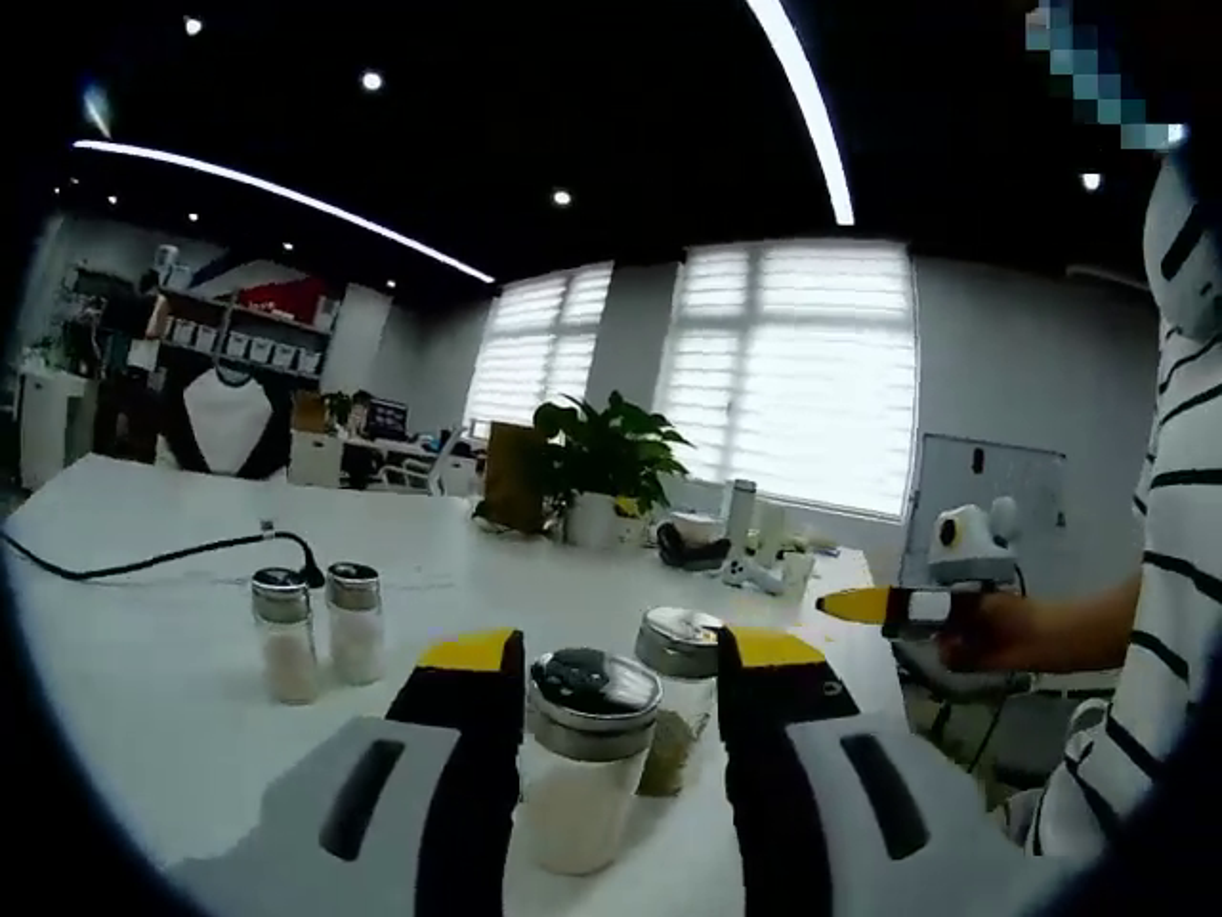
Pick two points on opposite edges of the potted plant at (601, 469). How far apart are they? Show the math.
Actual size ≈ 33.4 cm
Endpoints: (536, 474), (681, 465)
Apparent size = √((681 - 536)² + (474 - 465)²) = 145 px
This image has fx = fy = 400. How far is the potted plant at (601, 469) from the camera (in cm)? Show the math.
Depth = focal length × actual size / apparent size = 400 × 33.4 / 145 = 92.1 cm
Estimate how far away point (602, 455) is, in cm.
91.0
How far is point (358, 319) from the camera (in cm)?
398.8
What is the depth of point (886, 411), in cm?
192.5
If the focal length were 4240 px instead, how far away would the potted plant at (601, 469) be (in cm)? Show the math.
Depth = focal length × actual size / apparent size = 4240 × 33.4 / 145 = 976.7 cm
